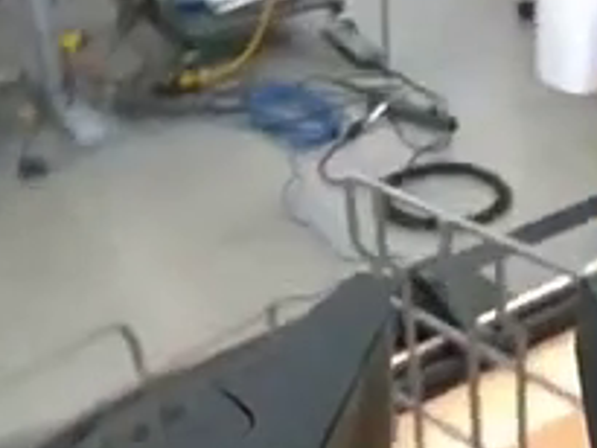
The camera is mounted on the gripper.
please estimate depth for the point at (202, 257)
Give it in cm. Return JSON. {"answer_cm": 215}
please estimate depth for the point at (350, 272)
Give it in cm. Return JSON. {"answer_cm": 205}
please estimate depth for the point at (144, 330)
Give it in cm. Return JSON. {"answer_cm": 195}
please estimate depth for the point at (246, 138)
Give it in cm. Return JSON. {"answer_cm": 258}
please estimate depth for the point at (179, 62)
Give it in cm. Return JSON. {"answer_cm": 288}
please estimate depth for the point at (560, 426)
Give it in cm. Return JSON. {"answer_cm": 52}
